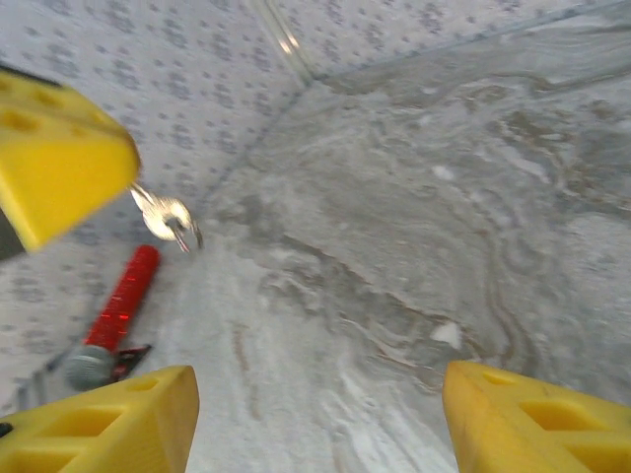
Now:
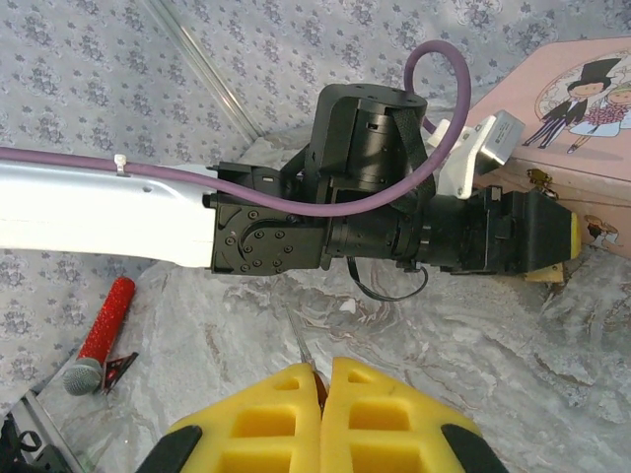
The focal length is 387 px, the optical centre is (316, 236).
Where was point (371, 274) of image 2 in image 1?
[486, 285]
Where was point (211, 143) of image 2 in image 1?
[257, 86]
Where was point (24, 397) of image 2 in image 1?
[37, 373]
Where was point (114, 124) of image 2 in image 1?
[141, 57]
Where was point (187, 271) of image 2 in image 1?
[218, 244]
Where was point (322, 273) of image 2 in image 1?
[402, 271]
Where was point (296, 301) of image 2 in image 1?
[360, 310]
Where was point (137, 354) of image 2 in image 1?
[151, 347]
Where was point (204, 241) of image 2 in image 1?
moved
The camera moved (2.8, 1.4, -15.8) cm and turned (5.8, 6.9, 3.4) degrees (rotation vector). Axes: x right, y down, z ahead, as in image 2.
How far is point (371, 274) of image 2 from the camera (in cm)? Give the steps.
Same point in image 1: (486, 285)
Lens distortion: small
With the camera's turn undone = (486, 285) rotated by (-5.8, -6.9, -3.4) degrees = (439, 314)
Shift in x = 439 - 371 = 68 px
Pixels from centre = 439 - 316 = 123 px
Depth = (focal length * move right - pixels from centre * move ahead) / shift = (387 * 2.8 - 123 * (-15.8)) / 68 = (1083.6 - (-1943.4)) / 68 = 3027 / 68 = 44.5 cm
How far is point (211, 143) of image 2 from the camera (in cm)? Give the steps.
Same point in image 1: (257, 86)
Lens distortion: small
With the camera's turn undone = (257, 86) rotated by (-5.8, -6.9, -3.4) degrees = (203, 131)
Shift in y = 131 - 143 = -12 px
Pixels from centre = 131 - 236 = -105 px
Depth = (focal length * move down - pixels from centre * move ahead) / shift = (387 * 1.4 - (-105) * (-15.8)) / (-12) = (541.8 - 1659) / (-12) = -1117.2 / (-12) = 93.1 cm
